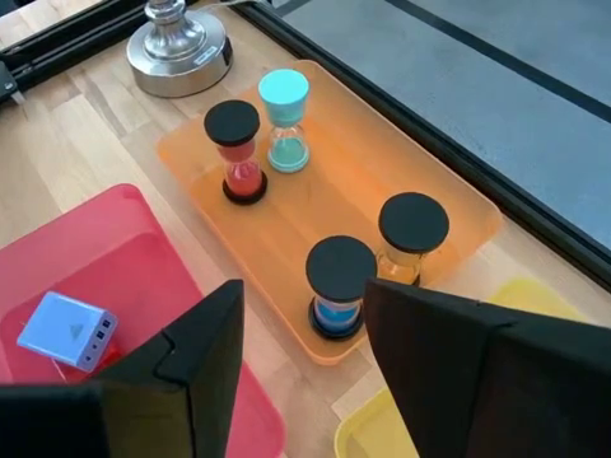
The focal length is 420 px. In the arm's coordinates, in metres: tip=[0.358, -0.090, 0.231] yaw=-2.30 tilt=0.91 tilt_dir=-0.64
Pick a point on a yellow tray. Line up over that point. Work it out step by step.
Yellow tray: pixel (372, 437)
Spot straight below the gripper: (321, 416)
Error right in the image: about 0.037 m
Error up in the image: about -0.015 m
Image right, in the arm's axes = (cos(yaw), sin(yaw)) = (cos(-2.30), sin(-2.30)) = (-0.666, -0.746)
Image up, in the arm's axes = (-sin(yaw), cos(yaw)) = (0.746, -0.666)
Move = error right * image right + error up * image up = 0.037 * (-0.666, -0.746) + (-0.015) * (0.746, -0.666) = (-0.036, -0.018) m
New position = tip + move = (0.358, -0.090) + (-0.036, -0.018) = (0.322, -0.108) m
Length of the move = sqrt((-0.036)^2 + (-0.018)^2) = 0.040 m
Lined up before moving (within 0.02 m)? 0.040 >= 0.02, so no
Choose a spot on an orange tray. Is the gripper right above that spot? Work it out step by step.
Orange tray: pixel (369, 164)
Spot straight below the gripper: (321, 416)
Error right in the image: about 0.065 m
Error up in the image: about 0.241 m
Image right, in the arm's axes = (cos(yaw), sin(yaw)) = (cos(-2.30), sin(-2.30)) = (-0.666, -0.746)
Image up, in the arm's axes = (-sin(yaw), cos(yaw)) = (0.746, -0.666)
Move = error right * image right + error up * image up = 0.065 * (-0.666, -0.746) + 0.241 * (0.746, -0.666) = (0.136, -0.209) m
New position = tip + move = (0.358, -0.090) + (0.136, -0.209) = (0.494, -0.299) m
Length of the move = sqrt(0.136^2 + (-0.209)^2) = 0.249 m
Lined up (within 0.02 m)? 0.249 >= 0.02, so no
